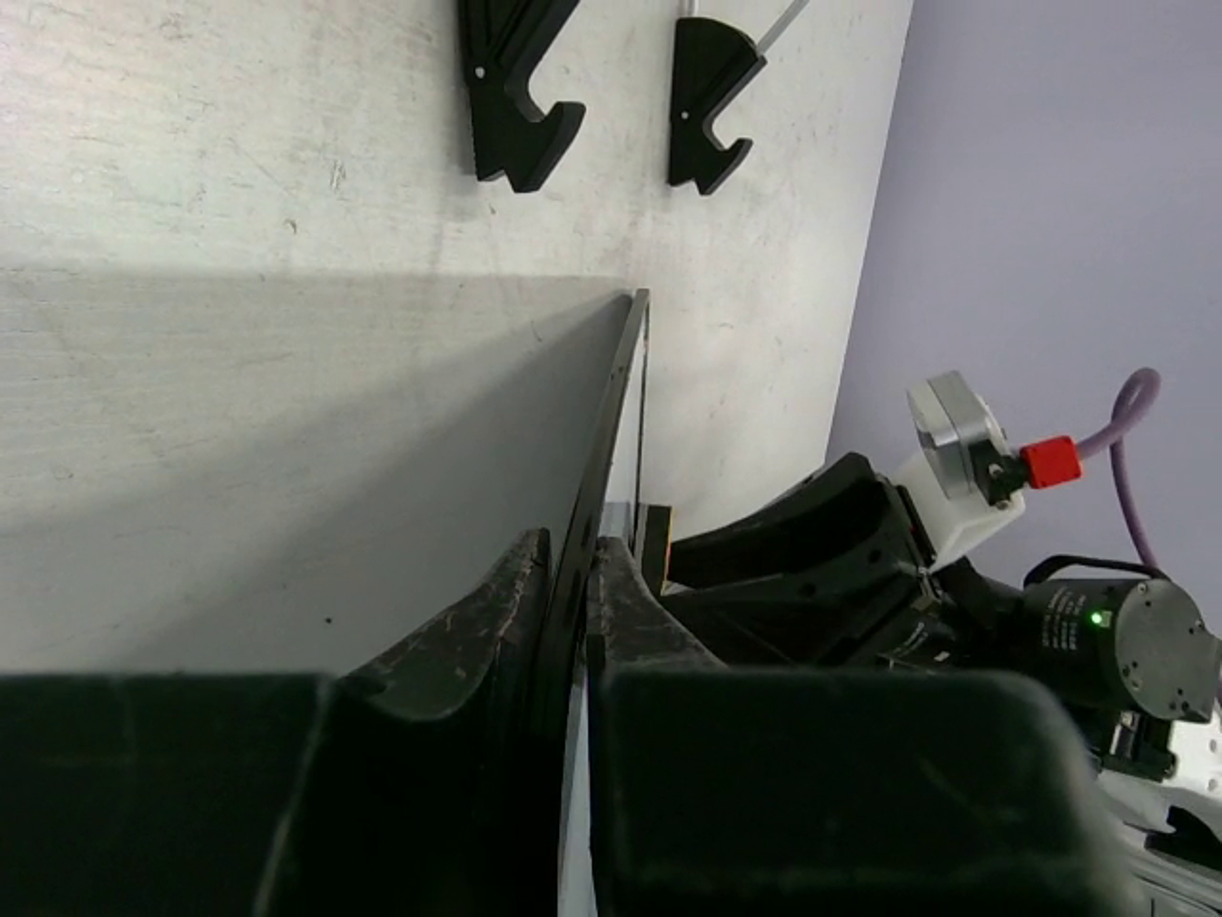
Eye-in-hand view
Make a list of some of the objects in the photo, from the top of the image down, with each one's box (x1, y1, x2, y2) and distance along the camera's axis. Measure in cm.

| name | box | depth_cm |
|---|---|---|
| black plastic hook | [458, 0, 586, 193] | 21.9 |
| black plastic hook | [668, 17, 766, 195] | 33.0 |

